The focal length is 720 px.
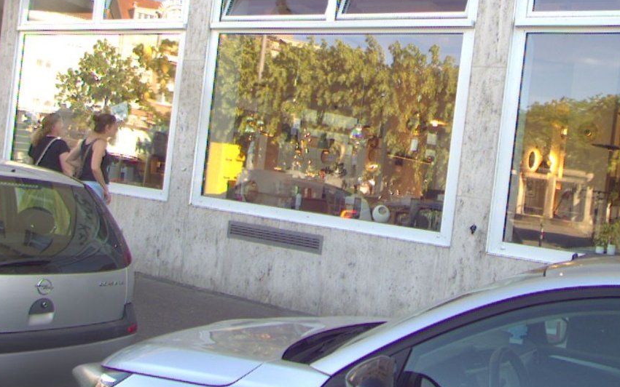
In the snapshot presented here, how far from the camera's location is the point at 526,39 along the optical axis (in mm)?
6227

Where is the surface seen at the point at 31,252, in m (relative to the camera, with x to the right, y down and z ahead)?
(-1.40, 0.29, 3.75)

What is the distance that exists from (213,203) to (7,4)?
187 inches

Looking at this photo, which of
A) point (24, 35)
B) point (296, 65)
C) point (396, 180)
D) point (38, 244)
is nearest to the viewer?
point (38, 244)

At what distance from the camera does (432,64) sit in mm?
11603

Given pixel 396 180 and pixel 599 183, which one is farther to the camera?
pixel 396 180

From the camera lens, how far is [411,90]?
12.4 m

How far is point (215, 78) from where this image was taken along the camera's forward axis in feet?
27.1

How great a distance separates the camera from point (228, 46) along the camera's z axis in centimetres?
856

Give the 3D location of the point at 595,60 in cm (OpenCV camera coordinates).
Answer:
(451, -202, 1106)

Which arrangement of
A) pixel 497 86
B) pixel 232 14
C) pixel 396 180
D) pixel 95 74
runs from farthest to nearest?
1. pixel 396 180
2. pixel 95 74
3. pixel 232 14
4. pixel 497 86

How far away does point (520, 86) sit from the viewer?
6260 mm

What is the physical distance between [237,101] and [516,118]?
12.1ft

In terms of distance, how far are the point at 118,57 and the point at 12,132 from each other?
7.35 feet

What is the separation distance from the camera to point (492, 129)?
6332 mm

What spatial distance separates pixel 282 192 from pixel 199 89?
1964 millimetres

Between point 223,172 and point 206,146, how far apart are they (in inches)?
19.8

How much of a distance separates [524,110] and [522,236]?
51.6 inches

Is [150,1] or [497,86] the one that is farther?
[150,1]

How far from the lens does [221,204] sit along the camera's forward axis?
26.8ft

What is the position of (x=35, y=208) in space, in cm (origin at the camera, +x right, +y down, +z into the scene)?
(-145, 8, 394)

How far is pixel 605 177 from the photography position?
35.7 ft
